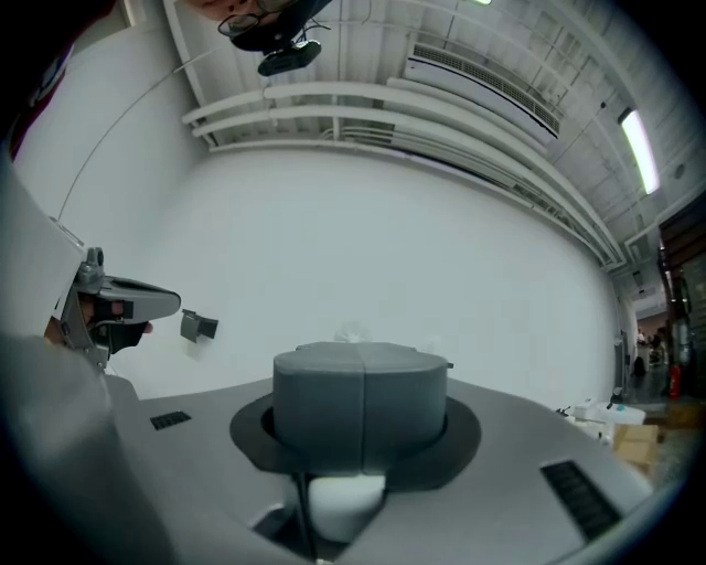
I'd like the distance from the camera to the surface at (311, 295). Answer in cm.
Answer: Approximately 75.7 centimetres.
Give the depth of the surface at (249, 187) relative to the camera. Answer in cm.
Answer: Somewhere near 95.6 centimetres.
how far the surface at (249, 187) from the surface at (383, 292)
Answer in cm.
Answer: It's about 112.9 centimetres.
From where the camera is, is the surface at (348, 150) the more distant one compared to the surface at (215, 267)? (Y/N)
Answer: Y
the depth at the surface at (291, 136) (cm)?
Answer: Somewhere near 114.5 centimetres.
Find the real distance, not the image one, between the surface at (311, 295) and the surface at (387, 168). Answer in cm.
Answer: It comes to 102.5 centimetres.
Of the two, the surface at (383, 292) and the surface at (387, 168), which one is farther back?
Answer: It would be the surface at (387, 168).
